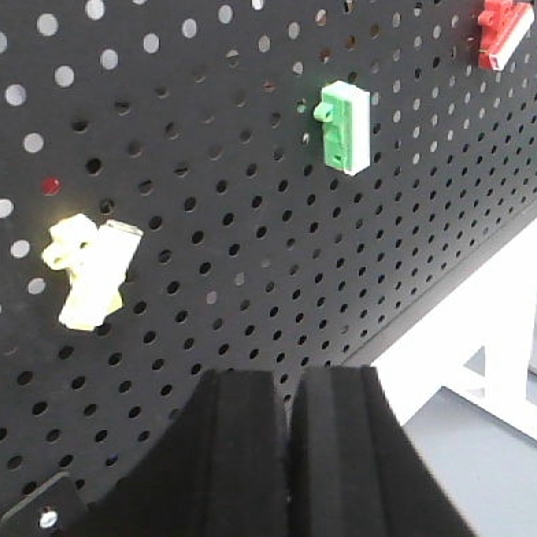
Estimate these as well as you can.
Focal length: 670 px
| the red switch at 506,19 - width | 22 millimetres |
